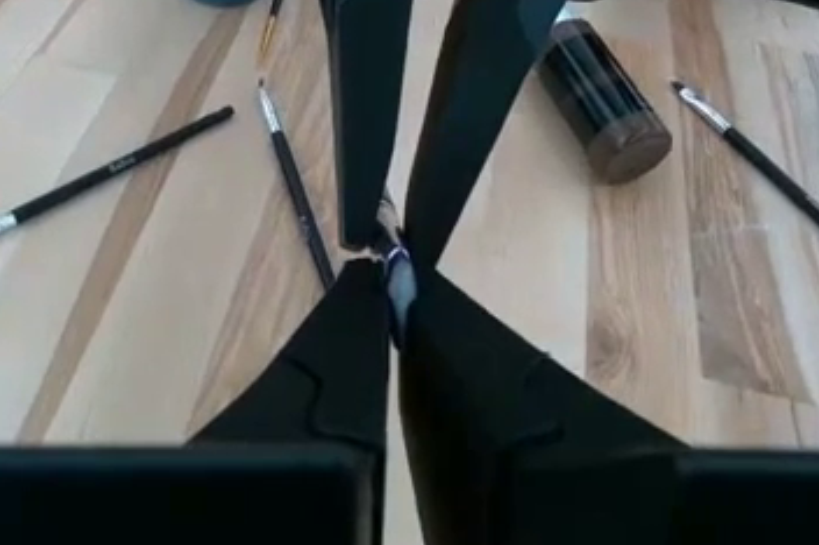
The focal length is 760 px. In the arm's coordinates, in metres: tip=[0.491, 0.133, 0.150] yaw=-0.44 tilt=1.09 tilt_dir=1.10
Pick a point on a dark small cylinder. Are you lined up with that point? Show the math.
Dark small cylinder: at (596, 103)
Spot straight below the gripper: below the image
Offset right in the image ≈ 0.118 m
Offset up in the image ≈ 0.181 m
Image right, in the arm's axes = (cos(yaw), sin(yaw)) = (cos(-0.44), sin(-0.44)) = (0.905, -0.426)
Image up, in the arm's axes = (-sin(yaw), cos(yaw)) = (0.426, 0.905)
Move = offset right × image right + offset up × image up = 0.118 × (0.905, -0.426) + 0.181 × (0.426, 0.905) = (0.184, 0.114) m
New position = tip + move = (0.491, 0.133) + (0.184, 0.114) = (0.675, 0.247) m
Length of the move = √(0.184² + 0.114²) = 0.216 m
Lined up (within 0.02 m)? 0.216 ≥ 0.02, so no
